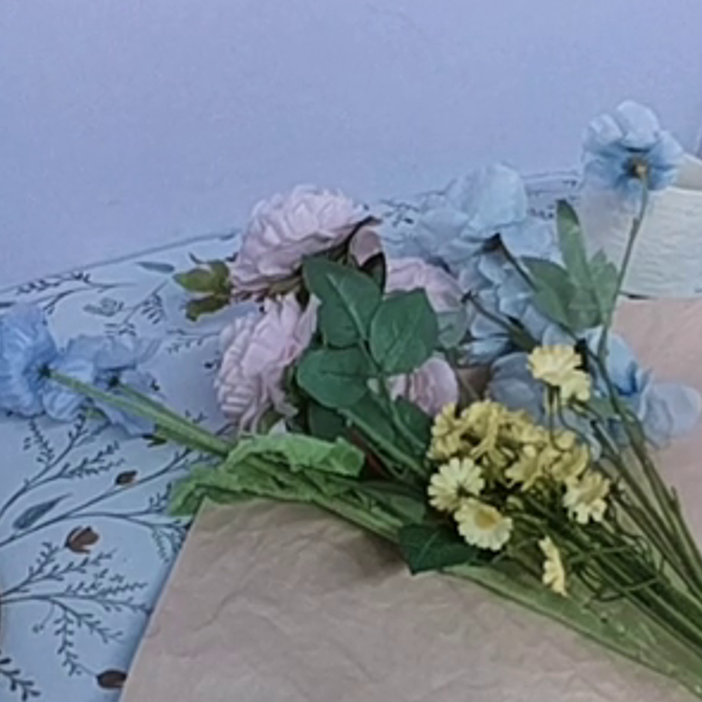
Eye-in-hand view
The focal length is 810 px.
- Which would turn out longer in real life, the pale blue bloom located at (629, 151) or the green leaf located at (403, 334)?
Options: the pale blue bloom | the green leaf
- the pale blue bloom
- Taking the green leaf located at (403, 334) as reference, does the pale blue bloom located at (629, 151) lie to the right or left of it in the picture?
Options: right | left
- right
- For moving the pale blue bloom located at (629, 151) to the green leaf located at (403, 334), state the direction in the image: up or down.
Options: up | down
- down
